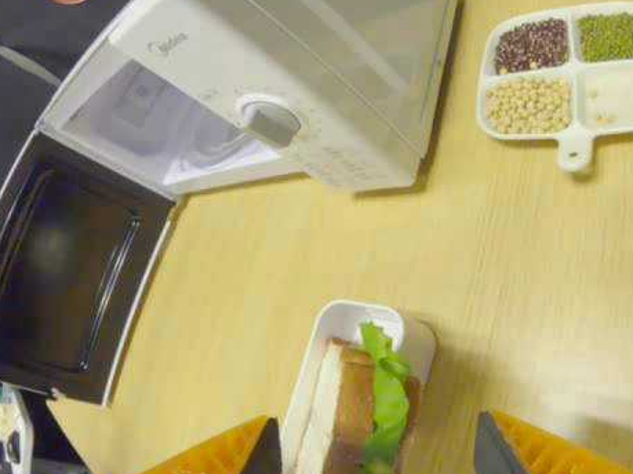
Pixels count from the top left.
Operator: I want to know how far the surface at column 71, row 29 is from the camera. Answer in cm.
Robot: 76.1 centimetres
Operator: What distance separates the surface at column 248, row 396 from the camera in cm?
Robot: 36.5 centimetres
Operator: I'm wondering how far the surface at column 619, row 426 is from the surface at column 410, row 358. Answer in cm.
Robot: 12.9 centimetres
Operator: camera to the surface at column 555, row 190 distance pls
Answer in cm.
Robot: 25.8 centimetres
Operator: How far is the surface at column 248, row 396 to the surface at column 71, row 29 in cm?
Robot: 92.2 centimetres
